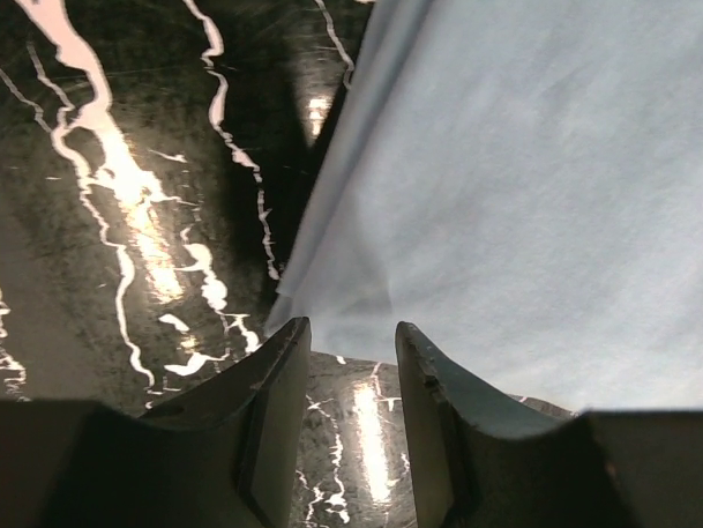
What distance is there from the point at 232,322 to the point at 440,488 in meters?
0.121

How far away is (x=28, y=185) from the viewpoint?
0.140 metres

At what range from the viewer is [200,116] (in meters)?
0.143

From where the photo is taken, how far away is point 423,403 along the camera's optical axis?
0.093 meters

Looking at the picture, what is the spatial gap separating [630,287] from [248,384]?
5.94 inches

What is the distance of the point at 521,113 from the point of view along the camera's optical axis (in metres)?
0.141

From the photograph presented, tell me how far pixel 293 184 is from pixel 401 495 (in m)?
0.188

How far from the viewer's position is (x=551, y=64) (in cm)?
13.8

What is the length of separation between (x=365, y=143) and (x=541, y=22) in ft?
0.207

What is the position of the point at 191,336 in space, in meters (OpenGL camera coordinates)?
(-0.063, -0.028, -0.176)

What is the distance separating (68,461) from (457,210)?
0.132 meters

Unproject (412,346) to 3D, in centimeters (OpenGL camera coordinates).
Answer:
(1.6, -2.1, -11.7)

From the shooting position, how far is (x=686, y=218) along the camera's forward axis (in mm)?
162

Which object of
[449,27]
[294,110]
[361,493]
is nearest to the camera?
[449,27]

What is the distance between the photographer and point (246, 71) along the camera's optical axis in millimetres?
141

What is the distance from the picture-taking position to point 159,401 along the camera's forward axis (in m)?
0.185

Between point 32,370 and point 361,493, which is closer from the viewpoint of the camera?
point 32,370

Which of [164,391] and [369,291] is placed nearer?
[369,291]

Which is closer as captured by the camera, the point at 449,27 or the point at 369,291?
the point at 449,27

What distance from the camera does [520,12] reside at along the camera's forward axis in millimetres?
130

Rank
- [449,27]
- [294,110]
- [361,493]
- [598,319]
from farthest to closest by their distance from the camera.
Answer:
[361,493], [598,319], [294,110], [449,27]

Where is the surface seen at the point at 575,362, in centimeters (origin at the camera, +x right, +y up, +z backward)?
(9.1, -4.0, -17.9)
